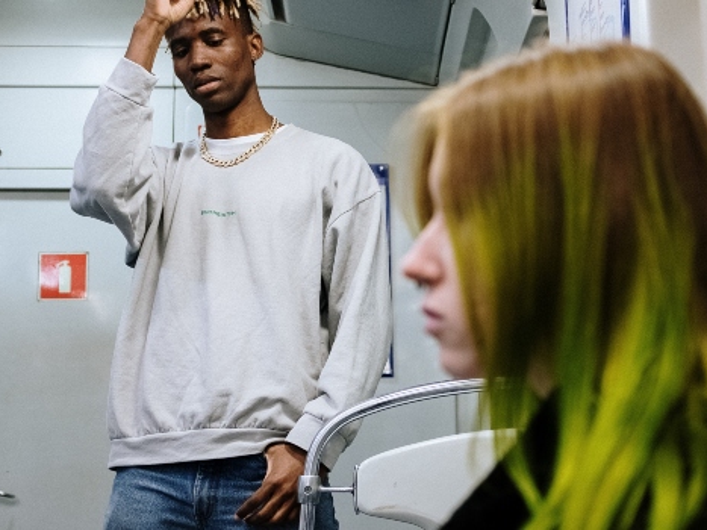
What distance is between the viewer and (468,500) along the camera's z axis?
0.61 m

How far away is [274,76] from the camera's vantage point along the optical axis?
3529 millimetres

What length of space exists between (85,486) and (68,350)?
0.45m

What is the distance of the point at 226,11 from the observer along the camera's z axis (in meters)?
1.84

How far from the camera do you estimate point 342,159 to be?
1761mm

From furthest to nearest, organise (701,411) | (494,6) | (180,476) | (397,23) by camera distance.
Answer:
1. (397,23)
2. (494,6)
3. (180,476)
4. (701,411)

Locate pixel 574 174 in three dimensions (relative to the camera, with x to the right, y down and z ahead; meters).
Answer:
(0.13, -0.05, 0.58)

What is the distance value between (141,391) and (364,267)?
0.41 meters

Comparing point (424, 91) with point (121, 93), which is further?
point (424, 91)

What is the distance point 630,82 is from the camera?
0.60 meters

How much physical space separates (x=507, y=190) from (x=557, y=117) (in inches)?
2.1

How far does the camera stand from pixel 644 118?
1.92 feet

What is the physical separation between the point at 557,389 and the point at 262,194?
1150mm

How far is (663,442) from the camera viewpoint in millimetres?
535

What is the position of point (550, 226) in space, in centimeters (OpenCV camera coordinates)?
(11, -2, 58)

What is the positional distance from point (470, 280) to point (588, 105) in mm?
126

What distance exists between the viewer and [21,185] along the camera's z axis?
11.4 ft

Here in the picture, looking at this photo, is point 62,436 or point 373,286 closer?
point 373,286

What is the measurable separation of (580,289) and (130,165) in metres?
1.20

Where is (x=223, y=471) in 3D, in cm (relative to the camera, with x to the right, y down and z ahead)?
(-20, 31, 154)

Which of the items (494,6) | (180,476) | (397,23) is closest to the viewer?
(180,476)

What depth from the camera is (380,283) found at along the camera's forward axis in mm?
1723

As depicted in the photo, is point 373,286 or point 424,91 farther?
point 424,91
